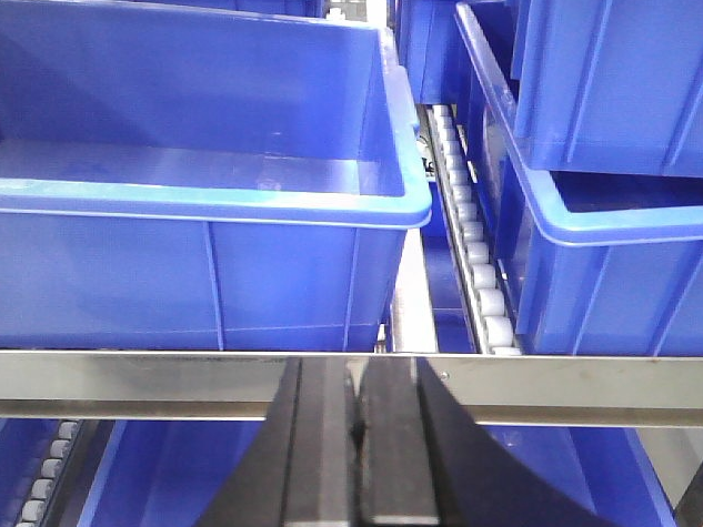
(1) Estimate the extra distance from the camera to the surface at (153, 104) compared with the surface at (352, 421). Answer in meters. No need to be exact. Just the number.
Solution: 0.55
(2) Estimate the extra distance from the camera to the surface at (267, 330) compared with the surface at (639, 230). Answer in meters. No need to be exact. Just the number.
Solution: 0.08
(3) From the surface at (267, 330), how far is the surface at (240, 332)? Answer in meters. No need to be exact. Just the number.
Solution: 0.02
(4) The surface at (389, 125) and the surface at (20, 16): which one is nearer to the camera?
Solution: surface at (389, 125)
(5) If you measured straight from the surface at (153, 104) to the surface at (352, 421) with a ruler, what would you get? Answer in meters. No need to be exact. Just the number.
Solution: 0.63
